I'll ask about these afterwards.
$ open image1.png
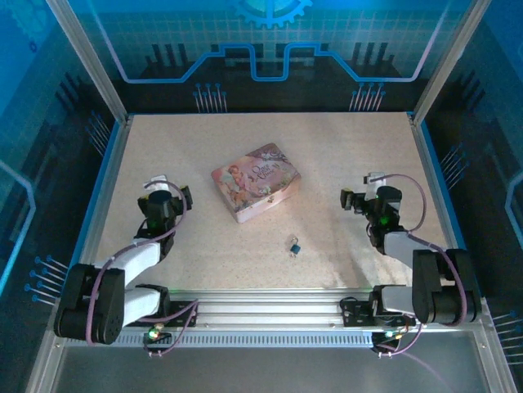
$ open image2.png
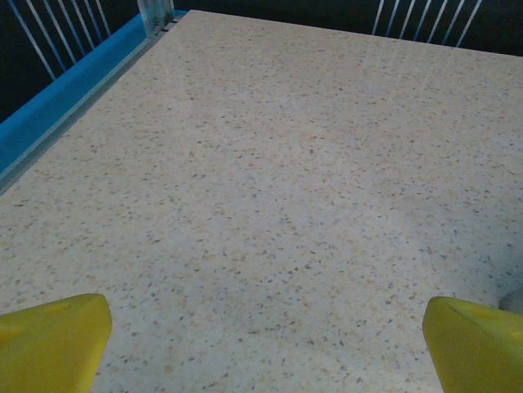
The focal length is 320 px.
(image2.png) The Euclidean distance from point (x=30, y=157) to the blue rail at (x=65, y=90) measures 13.0 cm.
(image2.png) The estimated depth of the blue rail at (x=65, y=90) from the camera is 36.8 cm.
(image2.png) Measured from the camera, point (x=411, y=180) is 26.0 cm away.
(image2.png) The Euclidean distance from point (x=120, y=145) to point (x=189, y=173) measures 7.2 cm.
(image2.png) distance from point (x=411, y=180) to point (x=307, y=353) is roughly 16.3 cm
